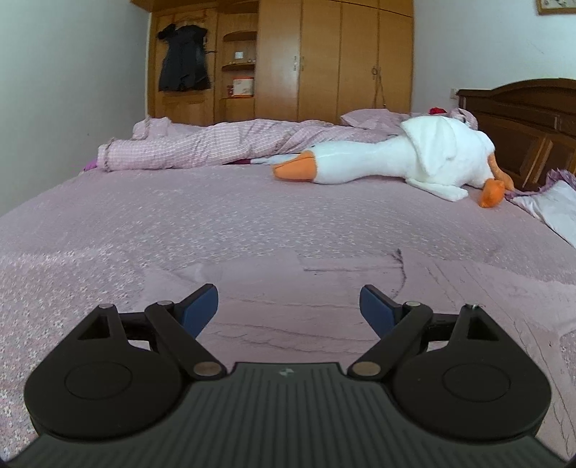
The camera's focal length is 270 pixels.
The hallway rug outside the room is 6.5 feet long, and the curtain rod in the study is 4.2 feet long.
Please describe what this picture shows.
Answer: The picture shows a bedroom in which a black two-jawed gripper faces a pale pink cloth on a bed, with a white plush toy with orange parts, a checked quilt and a wooden wardrobe beyond.
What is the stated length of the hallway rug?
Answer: 6.5 feet
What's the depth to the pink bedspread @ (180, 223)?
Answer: 0.471 m or so.
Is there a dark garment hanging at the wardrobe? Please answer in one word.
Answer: Yes
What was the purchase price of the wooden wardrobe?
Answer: The price of the wardrobe cannot be determined from the photo.
